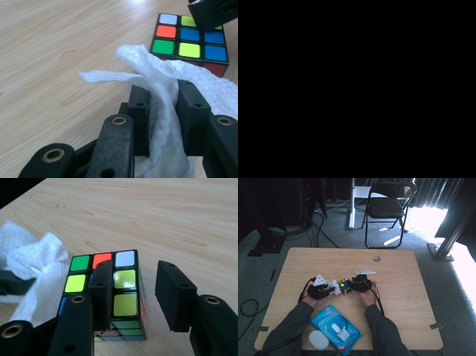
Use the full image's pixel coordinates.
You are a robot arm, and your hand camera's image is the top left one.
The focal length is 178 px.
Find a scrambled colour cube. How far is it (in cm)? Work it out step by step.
Position in the image: (190, 42)
Edges: (154, 32), (226, 52)
Span in the image = √((226 − 154)² + (52 − 32)²) = 75 px
Real span ≈ 5.5 cm
Distance = focal length × real span ÷ span in the image = 178 × 5.5 ÷ 75 = 13.1 cm
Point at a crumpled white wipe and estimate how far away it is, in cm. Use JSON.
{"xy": [151, 67], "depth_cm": 9.1}
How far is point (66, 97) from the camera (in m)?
0.17
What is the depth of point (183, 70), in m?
0.10
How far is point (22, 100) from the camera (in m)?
0.17
